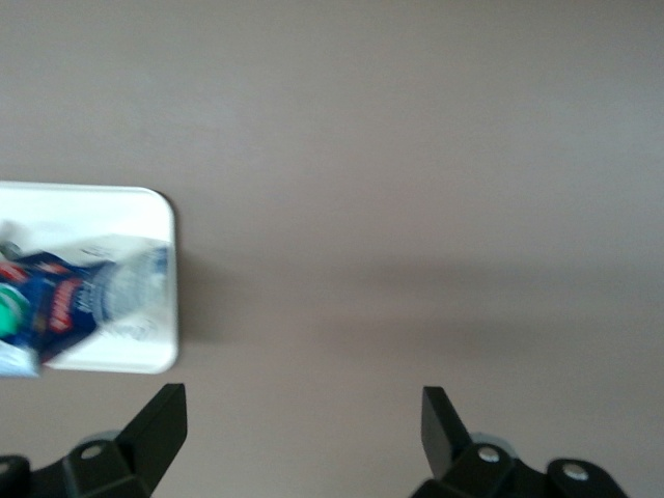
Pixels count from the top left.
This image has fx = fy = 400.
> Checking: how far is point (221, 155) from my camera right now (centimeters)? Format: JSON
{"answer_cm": 44.5}
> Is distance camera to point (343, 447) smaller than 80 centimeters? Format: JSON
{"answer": true}
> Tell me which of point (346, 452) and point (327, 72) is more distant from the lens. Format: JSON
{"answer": "point (346, 452)"}
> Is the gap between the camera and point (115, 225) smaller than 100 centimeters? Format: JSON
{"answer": true}
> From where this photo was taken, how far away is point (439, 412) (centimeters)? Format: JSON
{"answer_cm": 12.6}
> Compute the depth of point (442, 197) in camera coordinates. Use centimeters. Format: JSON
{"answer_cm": 44.2}
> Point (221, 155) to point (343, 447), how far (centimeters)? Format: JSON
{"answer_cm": 38.0}
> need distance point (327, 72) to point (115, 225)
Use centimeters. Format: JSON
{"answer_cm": 29.4}
